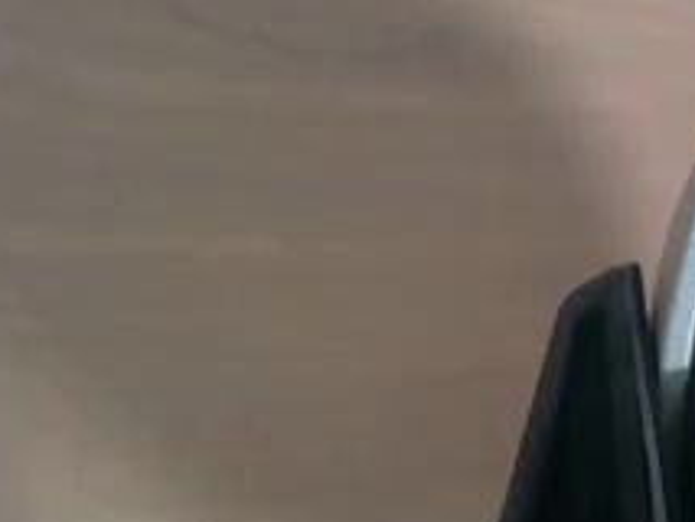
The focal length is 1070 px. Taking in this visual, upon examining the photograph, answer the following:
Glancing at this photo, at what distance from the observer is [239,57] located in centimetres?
22.8

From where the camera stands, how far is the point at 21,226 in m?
0.202

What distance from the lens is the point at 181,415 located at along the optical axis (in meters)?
0.205

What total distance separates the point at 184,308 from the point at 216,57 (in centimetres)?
5.2

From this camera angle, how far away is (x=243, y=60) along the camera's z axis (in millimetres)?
229

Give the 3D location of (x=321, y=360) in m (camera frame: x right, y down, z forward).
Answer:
(-0.004, 0.020, 0.217)

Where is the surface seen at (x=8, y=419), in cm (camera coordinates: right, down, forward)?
(-5.6, 2.8, 19.6)

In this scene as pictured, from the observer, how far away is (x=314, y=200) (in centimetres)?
22.4

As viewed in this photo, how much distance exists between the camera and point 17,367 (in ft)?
0.649

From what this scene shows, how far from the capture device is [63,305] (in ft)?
0.662

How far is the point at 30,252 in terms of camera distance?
0.662 ft

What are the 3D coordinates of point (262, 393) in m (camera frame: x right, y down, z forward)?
(-0.015, 0.026, 0.211)

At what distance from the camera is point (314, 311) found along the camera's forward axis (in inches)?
8.60
